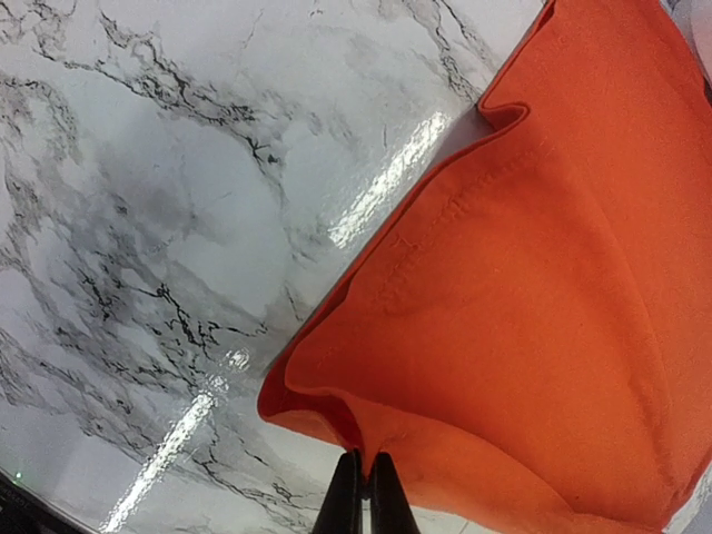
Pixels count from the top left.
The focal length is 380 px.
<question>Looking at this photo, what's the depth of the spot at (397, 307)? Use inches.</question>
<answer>Estimated at 6 inches.</answer>
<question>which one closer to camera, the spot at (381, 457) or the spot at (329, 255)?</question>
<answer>It looks like the spot at (381, 457) is nearer.</answer>
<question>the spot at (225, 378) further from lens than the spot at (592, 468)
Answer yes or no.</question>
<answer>No</answer>
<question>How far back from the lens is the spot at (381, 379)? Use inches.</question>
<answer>It's roughly 6 inches from the lens.</answer>
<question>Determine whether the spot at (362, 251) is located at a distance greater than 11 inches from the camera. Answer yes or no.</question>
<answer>No</answer>
